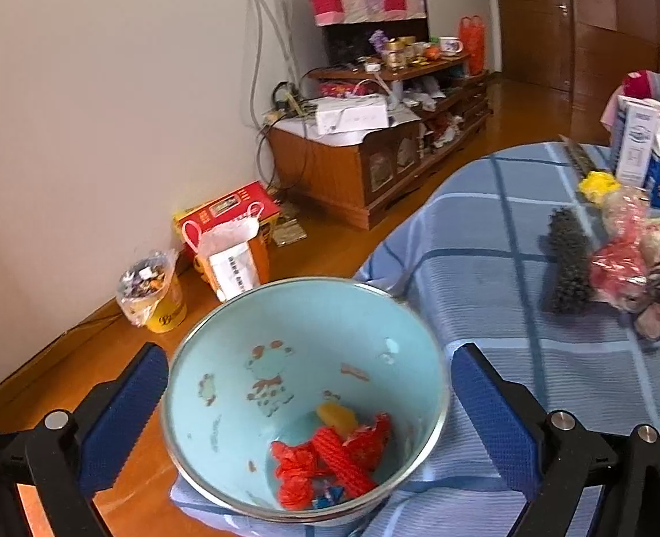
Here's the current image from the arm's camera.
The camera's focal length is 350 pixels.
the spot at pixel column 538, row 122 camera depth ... 2.25 metres.
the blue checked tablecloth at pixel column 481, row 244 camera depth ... 0.32 metres.
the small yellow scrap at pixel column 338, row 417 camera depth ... 0.43 metres.
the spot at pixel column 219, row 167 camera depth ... 1.32 metres.
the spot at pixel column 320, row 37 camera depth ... 1.41 metres.
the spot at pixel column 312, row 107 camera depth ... 1.28 metres.
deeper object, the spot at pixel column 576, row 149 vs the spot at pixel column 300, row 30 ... The spot at pixel column 300, row 30.
